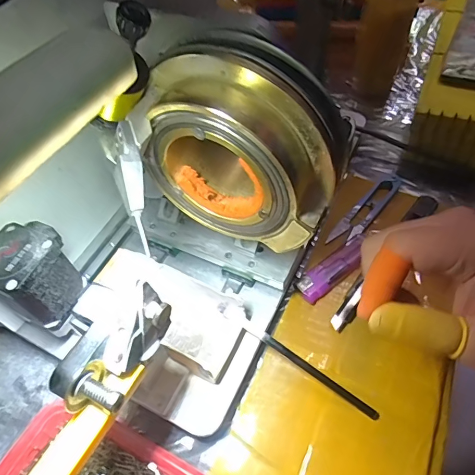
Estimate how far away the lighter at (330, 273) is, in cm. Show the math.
Edges: (299, 291), (364, 238)
Actual size ≈ 7.1 cm
Size in pixels = √((364 − 299)² + (291 − 238)²) = 84 px
Focal length ≈ 400 px
Depth = focal length × actual size ÷ size in pixels = 400 × 7.1 ÷ 84 = 33.8 cm
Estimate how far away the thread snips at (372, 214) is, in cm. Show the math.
Edges: (392, 175), (326, 244)
Actual size ≈ 9.0 cm
Size in pixels = √((392 − 326)² + (244 − 175)²) = 95 px
Depth = focal length × actual size ÷ size in pixels = 400 × 9.0 ÷ 95 = 37.9 cm
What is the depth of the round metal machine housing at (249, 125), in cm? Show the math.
Edges: (253, 37), (253, 240)
Actual size ≈ 10.9 cm
Size in pixels = 240 − 37 = 203 px
Depth = focal length × actual size ÷ size in pixels = 400 × 10.9 ÷ 203 = 21.5 cm
